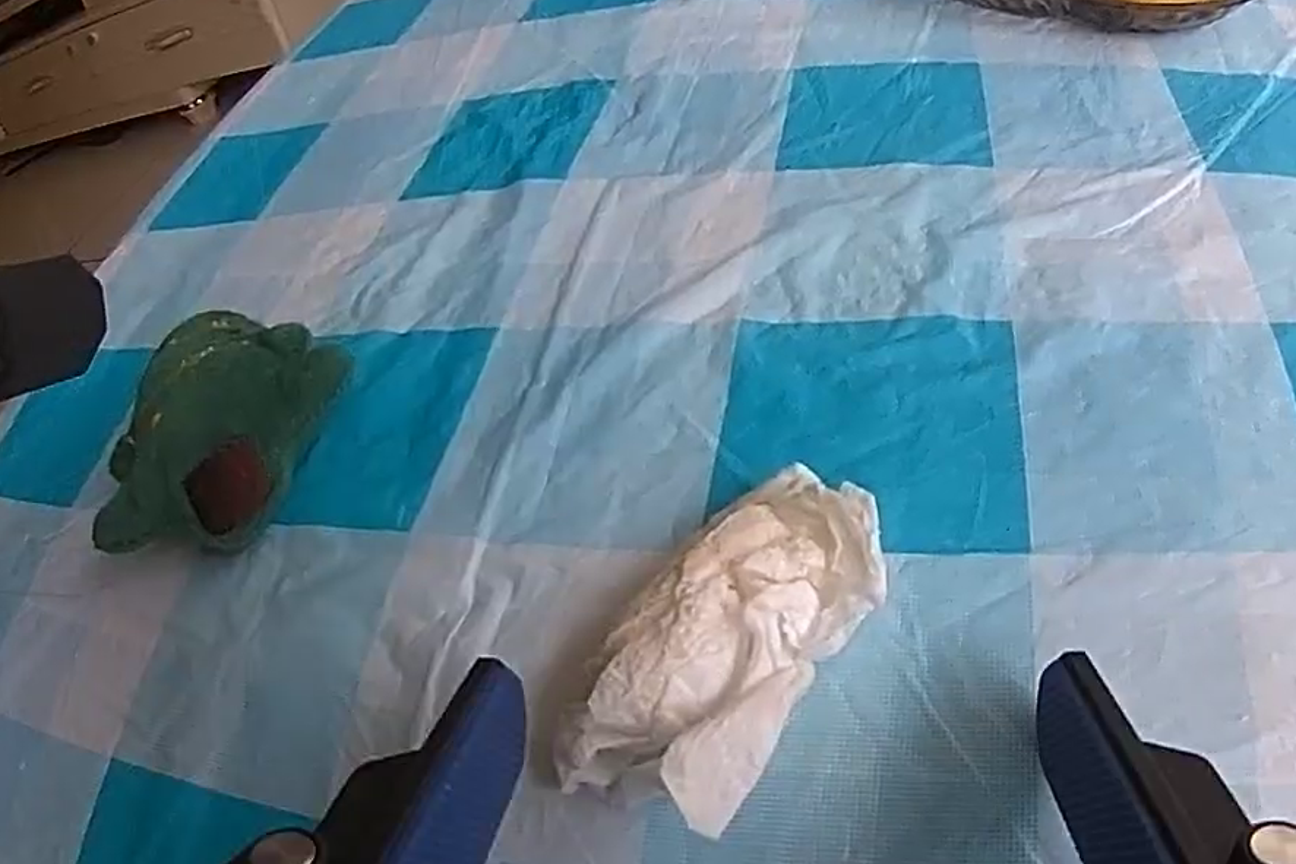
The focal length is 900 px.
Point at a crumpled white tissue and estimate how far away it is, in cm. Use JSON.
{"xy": [727, 636], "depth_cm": 11.9}
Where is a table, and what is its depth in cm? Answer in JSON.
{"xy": [1144, 225], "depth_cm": 18.8}
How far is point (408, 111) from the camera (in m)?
0.268
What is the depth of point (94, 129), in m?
1.525
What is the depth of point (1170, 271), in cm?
17.9
